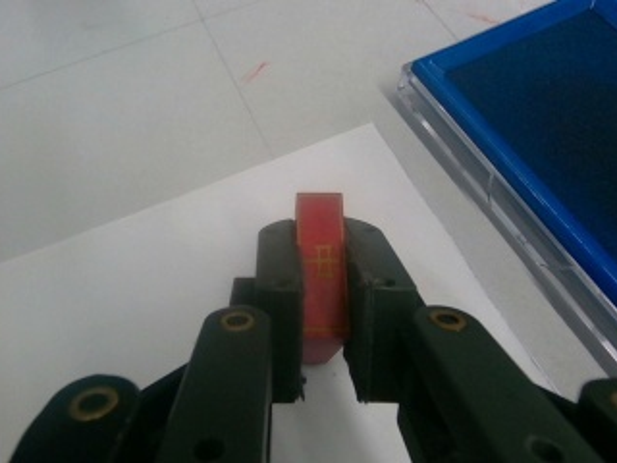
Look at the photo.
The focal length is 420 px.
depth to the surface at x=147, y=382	119 millimetres
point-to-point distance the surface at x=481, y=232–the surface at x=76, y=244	136 millimetres
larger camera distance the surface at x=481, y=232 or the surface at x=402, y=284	the surface at x=481, y=232
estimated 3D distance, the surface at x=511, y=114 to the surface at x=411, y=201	43 millimetres
